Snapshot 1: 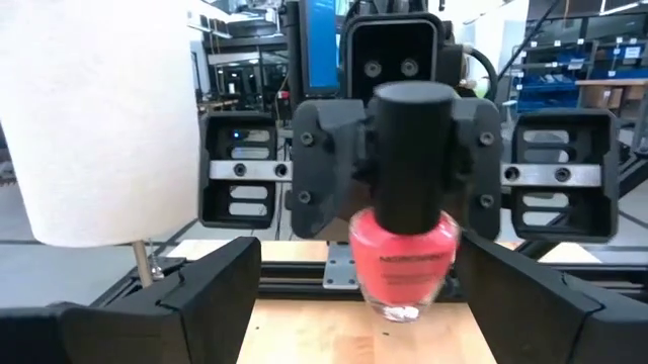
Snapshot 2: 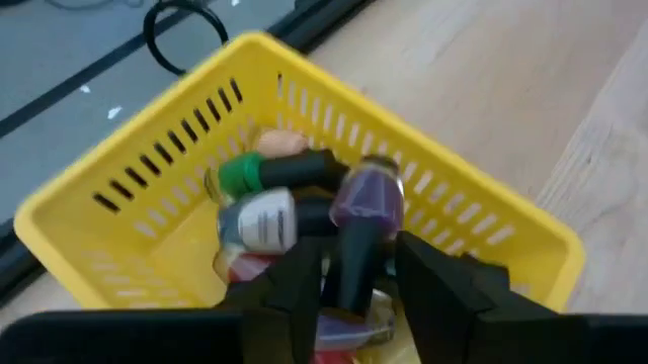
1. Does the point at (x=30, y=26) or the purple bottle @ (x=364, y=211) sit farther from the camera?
the point at (x=30, y=26)
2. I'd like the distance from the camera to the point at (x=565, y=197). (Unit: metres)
0.177 m
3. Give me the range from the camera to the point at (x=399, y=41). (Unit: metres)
0.221 m
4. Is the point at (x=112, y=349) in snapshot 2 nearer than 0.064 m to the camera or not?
yes
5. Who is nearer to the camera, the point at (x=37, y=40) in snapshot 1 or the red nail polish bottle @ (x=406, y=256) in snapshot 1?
the red nail polish bottle @ (x=406, y=256) in snapshot 1
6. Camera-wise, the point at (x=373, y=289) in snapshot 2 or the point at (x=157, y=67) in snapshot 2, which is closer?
the point at (x=373, y=289) in snapshot 2
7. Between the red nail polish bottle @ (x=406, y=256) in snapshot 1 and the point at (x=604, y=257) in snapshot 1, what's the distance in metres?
0.577 m
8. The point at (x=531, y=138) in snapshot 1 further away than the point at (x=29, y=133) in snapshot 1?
no
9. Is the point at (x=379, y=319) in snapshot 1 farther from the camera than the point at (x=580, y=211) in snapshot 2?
yes
